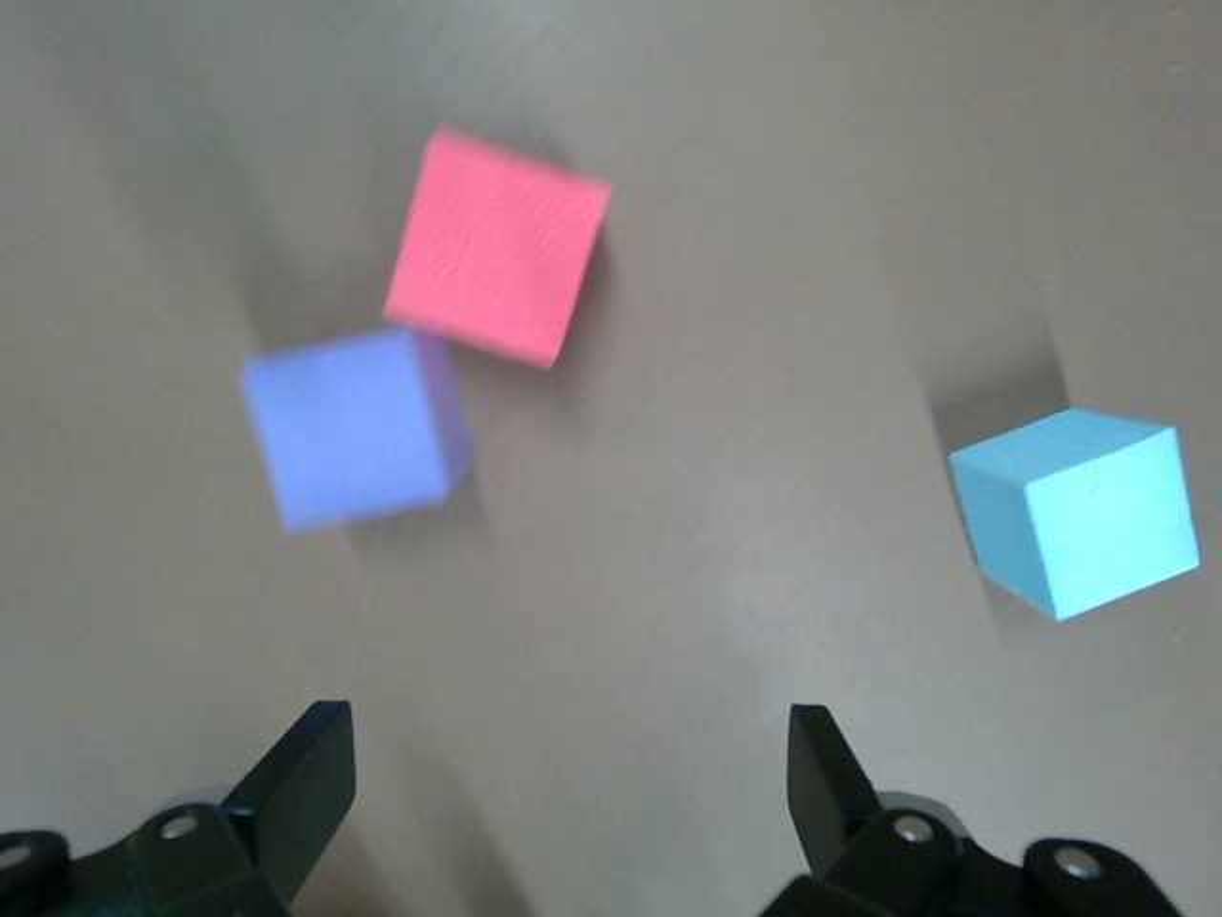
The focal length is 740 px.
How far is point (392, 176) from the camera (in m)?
0.30
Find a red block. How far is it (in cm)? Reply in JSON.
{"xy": [499, 245], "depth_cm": 24.8}
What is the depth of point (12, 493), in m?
0.32
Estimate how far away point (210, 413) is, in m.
0.32
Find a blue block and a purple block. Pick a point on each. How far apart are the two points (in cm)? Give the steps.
Blue block: pixel (1079, 512), depth ≈ 28.2 cm
Purple block: pixel (352, 425), depth ≈ 26.0 cm
Gap in the image plane ≈ 27.3 cm
Depth gap = 28.2 - 26.0 = 2.2 cm
Distance = sqrt(gap in the image plane^2 + depth gap^2) = sqrt(27.3^2 + 2.2^2) = 27.4 cm
